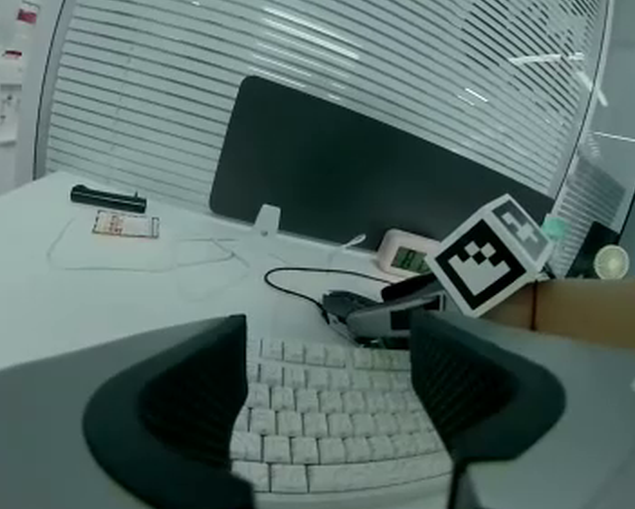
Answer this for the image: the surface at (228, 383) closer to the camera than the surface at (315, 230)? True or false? True
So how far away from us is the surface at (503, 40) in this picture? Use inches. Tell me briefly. Close to 16.0 in.
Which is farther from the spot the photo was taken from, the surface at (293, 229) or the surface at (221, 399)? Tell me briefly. The surface at (293, 229).
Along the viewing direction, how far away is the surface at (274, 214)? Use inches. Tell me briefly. 18.1 in.
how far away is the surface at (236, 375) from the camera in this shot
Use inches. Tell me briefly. That's 3.7 in.
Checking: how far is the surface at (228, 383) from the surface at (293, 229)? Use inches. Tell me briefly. Approximately 16.0 in.
